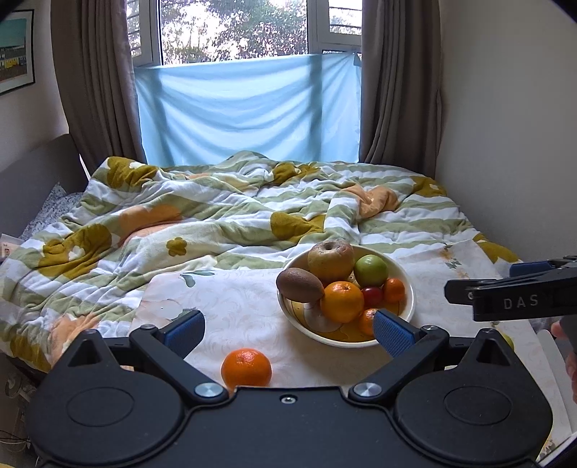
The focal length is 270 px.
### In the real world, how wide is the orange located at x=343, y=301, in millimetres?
53 millimetres.

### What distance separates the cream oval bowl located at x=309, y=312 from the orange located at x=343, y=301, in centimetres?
5.8 centimetres.

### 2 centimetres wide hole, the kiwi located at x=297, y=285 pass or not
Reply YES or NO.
NO.

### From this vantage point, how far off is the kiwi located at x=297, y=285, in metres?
0.327 metres.

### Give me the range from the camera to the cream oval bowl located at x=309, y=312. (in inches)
14.3 inches.

